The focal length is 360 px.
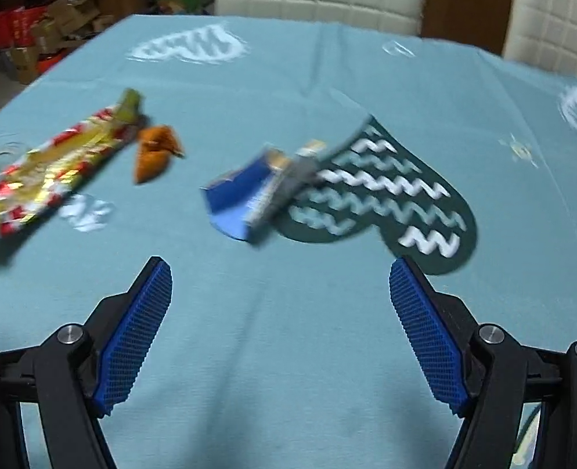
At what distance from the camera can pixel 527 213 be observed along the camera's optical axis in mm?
247

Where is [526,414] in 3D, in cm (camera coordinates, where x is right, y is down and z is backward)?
(13.3, 10.9, -15.2)

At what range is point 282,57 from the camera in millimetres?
394

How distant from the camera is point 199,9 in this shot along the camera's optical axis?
2.281m

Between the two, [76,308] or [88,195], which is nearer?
[76,308]

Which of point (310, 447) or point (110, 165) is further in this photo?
point (110, 165)

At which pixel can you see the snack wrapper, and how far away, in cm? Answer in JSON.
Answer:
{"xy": [48, 173], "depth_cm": 24.4}

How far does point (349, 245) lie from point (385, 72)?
26.2 cm

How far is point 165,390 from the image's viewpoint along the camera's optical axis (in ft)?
0.539

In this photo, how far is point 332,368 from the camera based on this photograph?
177mm

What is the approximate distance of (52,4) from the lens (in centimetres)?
151.8

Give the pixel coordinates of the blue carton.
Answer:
(257, 191)

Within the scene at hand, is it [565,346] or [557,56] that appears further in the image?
[557,56]

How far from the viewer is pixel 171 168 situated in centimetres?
26.6

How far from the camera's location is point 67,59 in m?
0.409

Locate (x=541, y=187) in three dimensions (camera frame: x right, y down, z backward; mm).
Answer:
(232, -33, -268)

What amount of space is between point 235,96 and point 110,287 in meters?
0.225

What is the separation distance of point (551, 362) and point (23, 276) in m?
0.275

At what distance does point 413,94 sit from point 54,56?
95.24 inches
